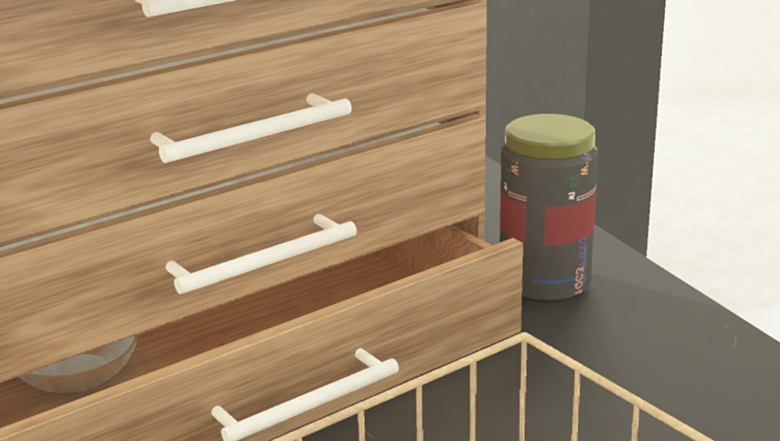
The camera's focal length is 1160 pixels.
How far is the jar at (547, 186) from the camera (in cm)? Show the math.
Real span ≈ 16.5 cm
Edges: (546, 301), (549, 114)
Apparent span = sqrt((549 - 546)^2 + (301 - 114)^2) = 187 px
Depth = focal length * real span / apparent span = 1160 * 16.5 / 187 = 102.4 cm
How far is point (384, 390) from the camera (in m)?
0.893
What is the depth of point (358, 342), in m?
0.859
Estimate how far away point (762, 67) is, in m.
3.948
